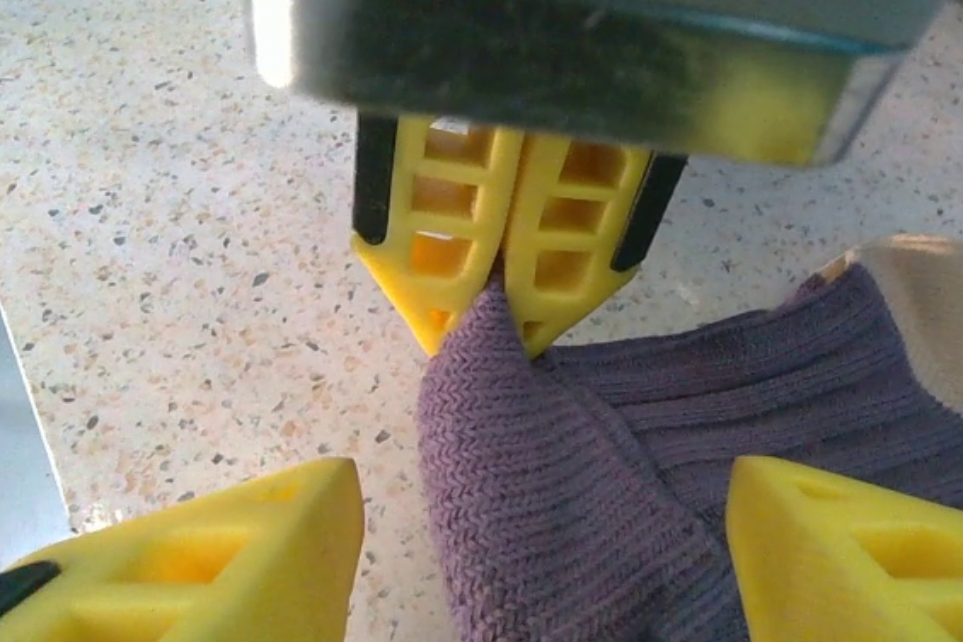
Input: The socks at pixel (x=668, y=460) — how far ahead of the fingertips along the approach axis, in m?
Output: About 0.043 meters along the axis.
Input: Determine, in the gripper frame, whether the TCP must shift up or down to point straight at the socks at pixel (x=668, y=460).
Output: It's down in the gripper's frame.
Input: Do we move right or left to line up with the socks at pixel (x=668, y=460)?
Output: Right, no doubt.
